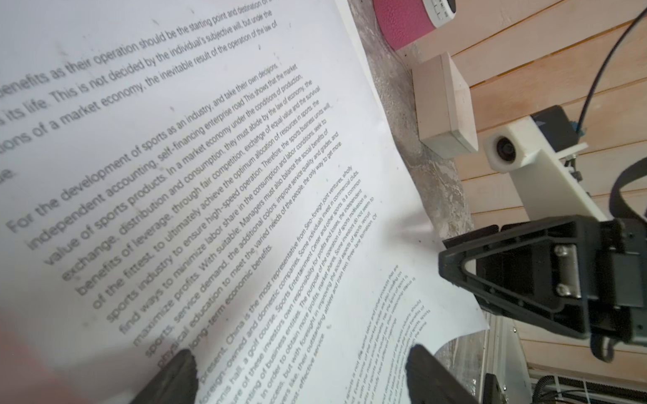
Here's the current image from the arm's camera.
More than 6 cm between the camera and the spot at [211, 269]? Return JSON. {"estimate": true}
What distance is there between the spot at [211, 269] and the spot at [72, 38], in cm? Return JSON. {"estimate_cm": 8.4}
The spot at [65, 207] and the spot at [193, 258]: which one is nearer to the camera? Return JSON. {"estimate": "spot at [65, 207]"}
Find the depth of the spot at [13, 309]. (in cm) Return JSON. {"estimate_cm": 6.3}
What's the depth to the spot at [72, 38], in cm? Return JSON. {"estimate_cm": 8.1}
How far apart, point to point, are the spot at [65, 207] and the spot at [193, 258], in cm? Return JSON. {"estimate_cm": 4.1}
